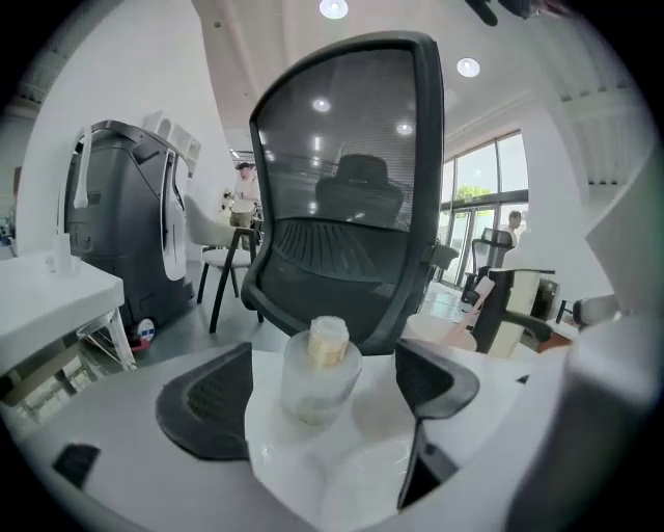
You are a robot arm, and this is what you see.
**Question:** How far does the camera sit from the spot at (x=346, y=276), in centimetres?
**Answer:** 30.7

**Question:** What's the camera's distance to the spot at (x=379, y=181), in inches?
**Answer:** 8.9

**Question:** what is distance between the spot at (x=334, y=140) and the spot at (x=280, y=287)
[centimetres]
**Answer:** 34.6

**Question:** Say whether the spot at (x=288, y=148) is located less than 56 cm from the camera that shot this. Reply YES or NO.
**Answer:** YES

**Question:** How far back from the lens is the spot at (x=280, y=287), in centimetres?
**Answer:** 39.3

